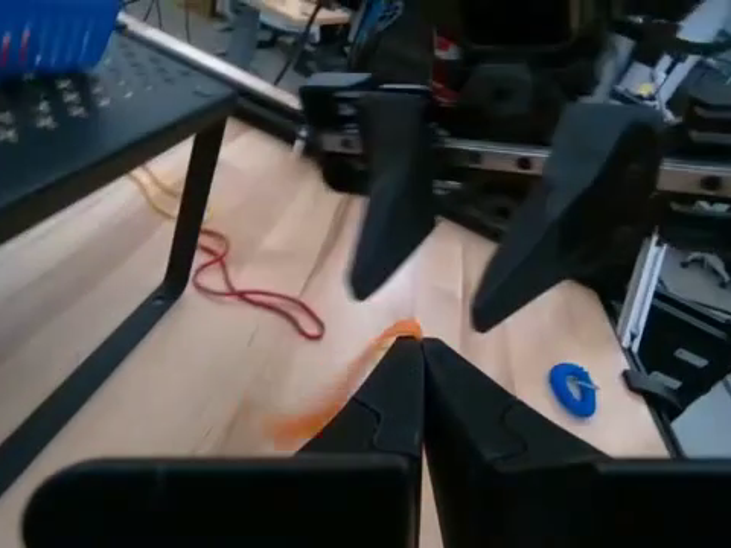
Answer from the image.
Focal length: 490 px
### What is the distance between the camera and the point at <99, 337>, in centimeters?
27.2 cm

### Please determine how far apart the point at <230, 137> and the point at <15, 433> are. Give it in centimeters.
39.3 cm

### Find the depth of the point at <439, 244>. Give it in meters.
0.543 m

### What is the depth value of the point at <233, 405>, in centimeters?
27.1 cm

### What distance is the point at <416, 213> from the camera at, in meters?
0.190 m

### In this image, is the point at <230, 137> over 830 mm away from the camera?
No

